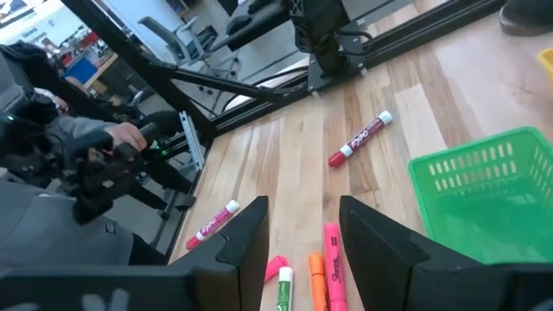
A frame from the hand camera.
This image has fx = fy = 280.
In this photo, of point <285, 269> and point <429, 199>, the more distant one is point <285, 269>.
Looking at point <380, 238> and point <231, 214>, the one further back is point <231, 214>.
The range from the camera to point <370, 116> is 469 mm.
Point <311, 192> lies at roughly 437 mm from the camera.
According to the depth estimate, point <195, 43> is 3272 mm from the camera.
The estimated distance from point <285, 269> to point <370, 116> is 280 mm.
